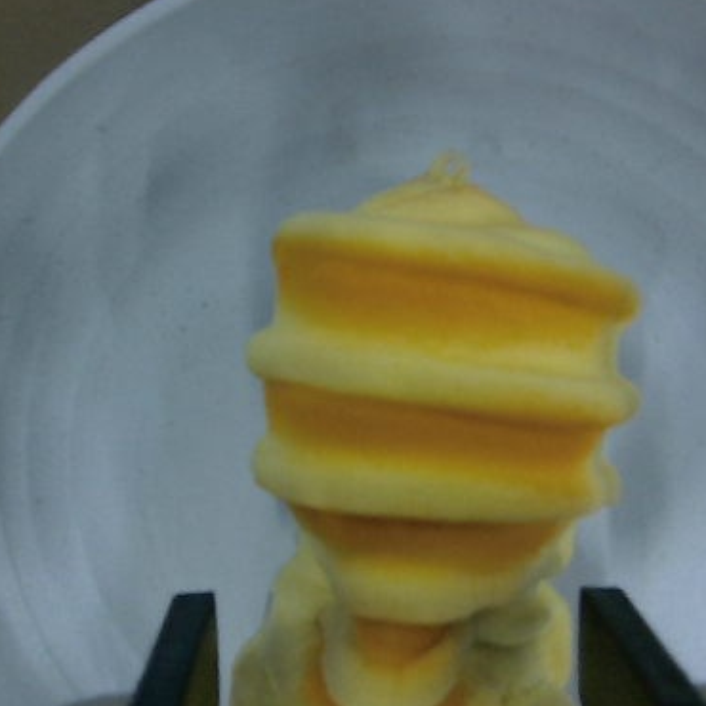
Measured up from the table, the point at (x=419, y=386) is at 5cm.
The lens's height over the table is 17cm.
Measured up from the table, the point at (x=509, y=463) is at 5cm.
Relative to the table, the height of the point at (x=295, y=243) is 4cm.
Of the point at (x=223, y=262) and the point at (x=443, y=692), the point at (x=443, y=692) is higher.
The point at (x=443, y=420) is 5cm above the table.
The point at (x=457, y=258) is 5cm above the table.
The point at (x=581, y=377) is 4cm above the table.
